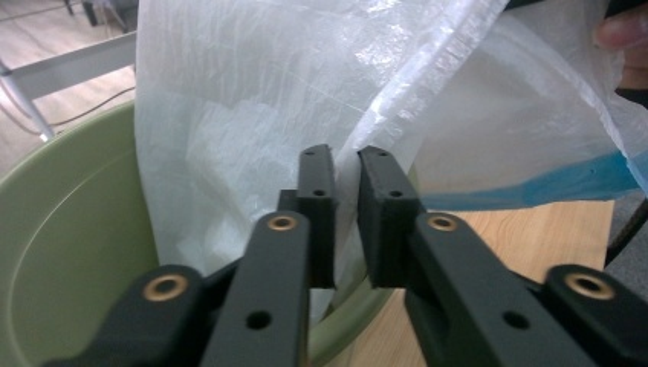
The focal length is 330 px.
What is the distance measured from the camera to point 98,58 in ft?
5.33

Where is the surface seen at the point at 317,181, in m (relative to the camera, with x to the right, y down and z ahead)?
(-0.001, 0.000, 0.088)

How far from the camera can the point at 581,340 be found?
5.2 cm

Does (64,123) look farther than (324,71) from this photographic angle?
Yes

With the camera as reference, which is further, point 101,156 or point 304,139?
point 101,156

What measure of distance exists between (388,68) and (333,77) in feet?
0.08

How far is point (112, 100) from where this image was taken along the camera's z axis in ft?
6.43

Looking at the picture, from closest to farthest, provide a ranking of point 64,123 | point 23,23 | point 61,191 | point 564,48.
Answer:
1. point 564,48
2. point 61,191
3. point 64,123
4. point 23,23

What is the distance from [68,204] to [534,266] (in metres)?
0.41

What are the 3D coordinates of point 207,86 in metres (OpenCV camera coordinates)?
(-0.063, -0.052, 0.179)

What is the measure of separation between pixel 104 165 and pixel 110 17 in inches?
139.55

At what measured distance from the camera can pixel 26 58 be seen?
241.8cm

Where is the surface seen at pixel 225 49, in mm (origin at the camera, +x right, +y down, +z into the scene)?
(-49, -68, 168)

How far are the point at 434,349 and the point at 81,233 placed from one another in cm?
22.4

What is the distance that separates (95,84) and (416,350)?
2.52 m

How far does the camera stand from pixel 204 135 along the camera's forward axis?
0.18 meters

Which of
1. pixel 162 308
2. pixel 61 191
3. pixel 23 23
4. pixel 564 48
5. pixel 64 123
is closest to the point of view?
pixel 162 308

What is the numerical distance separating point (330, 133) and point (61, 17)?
13.880 ft

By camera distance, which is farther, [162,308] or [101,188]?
[101,188]

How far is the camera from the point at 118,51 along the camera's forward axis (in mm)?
1678

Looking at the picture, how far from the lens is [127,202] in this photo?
0.24 metres

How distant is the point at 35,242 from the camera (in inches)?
7.03

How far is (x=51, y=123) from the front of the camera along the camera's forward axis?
5.867 feet
